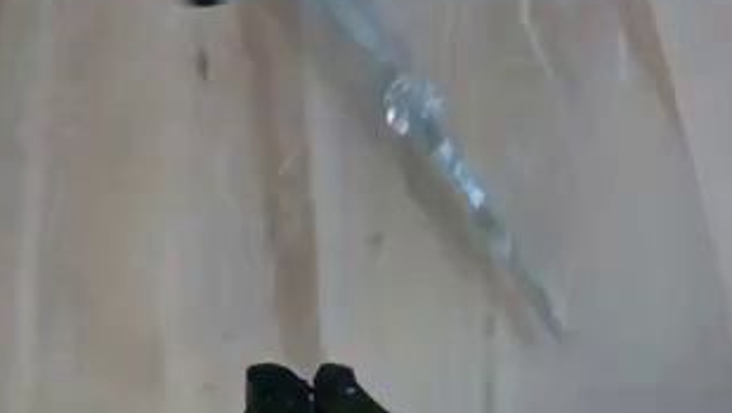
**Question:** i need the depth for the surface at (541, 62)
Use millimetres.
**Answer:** Close to 202 millimetres.

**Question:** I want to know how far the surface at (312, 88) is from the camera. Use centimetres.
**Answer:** The camera is 21.6 centimetres from the surface at (312, 88).

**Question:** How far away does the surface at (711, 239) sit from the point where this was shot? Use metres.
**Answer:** I'd say 0.175 metres.

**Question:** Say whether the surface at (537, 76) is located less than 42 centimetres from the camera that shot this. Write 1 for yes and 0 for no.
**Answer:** 1

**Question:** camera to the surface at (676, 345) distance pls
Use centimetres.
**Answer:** Estimated at 16.7 centimetres.

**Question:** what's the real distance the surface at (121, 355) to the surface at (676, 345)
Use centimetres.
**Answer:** I'd say 13.3 centimetres.

